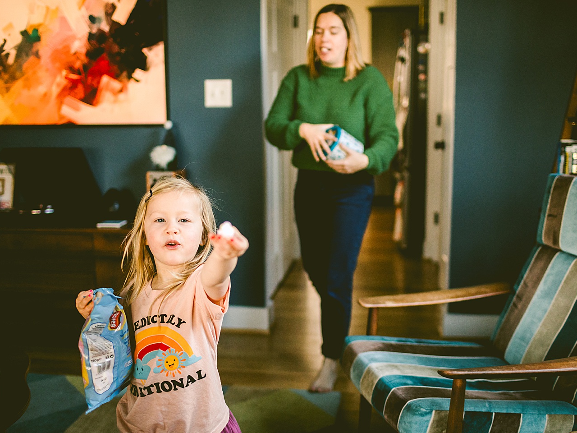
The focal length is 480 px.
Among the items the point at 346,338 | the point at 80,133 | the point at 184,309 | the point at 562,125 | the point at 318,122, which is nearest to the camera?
the point at 184,309

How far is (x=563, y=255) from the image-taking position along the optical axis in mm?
1499

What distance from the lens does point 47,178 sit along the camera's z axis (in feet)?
8.39

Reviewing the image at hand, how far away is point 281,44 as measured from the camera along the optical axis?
309 centimetres

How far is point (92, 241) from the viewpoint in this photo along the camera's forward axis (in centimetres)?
226

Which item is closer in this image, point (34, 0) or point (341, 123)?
point (341, 123)

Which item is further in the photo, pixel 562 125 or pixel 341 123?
pixel 562 125

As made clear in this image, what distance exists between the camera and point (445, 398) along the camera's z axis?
118 centimetres

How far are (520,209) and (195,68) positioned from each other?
181cm

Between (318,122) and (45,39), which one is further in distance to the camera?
(45,39)

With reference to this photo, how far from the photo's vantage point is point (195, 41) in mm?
2485

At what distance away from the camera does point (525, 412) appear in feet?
3.83

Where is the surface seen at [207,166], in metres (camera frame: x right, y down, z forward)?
(-0.44, -0.27, 2.57)

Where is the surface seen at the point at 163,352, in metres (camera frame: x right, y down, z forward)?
(-0.25, 0.28, 0.98)

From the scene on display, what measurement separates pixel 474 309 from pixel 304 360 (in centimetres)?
94

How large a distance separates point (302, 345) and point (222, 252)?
1.76 m

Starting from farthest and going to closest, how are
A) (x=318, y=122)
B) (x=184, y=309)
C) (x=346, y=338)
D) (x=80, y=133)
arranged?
(x=80, y=133)
(x=318, y=122)
(x=346, y=338)
(x=184, y=309)

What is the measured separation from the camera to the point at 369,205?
6.31 ft

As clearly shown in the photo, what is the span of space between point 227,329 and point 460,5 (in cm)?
204

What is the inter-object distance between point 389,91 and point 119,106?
148 centimetres

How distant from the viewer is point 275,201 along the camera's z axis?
2929mm

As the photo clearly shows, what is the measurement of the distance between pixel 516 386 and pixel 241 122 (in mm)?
1769

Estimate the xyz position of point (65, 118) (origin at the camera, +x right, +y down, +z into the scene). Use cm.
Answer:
(-123, -54, 264)
